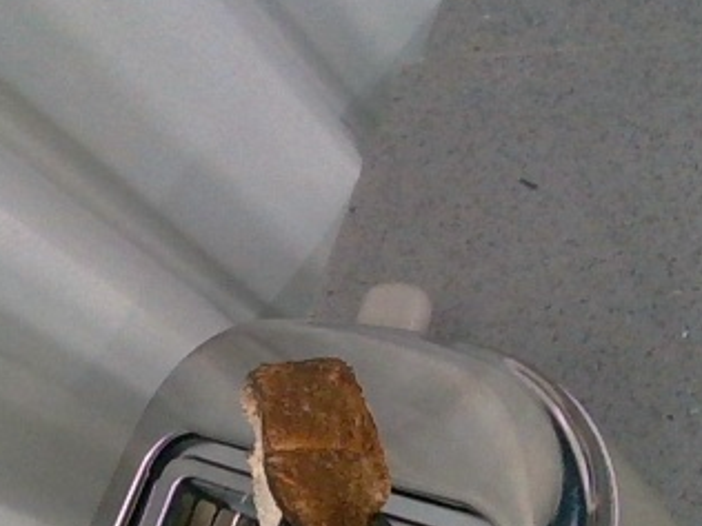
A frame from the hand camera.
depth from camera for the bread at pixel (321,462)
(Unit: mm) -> Depth: 99 mm.
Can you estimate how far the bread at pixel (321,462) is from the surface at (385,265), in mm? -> Roughly 403 mm in a straight line.
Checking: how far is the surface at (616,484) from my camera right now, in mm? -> 208 mm or so.
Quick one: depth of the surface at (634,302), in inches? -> 16.4 in, roughly.
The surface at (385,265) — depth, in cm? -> Its depth is about 50.1 cm.
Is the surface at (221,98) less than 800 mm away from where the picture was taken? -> yes
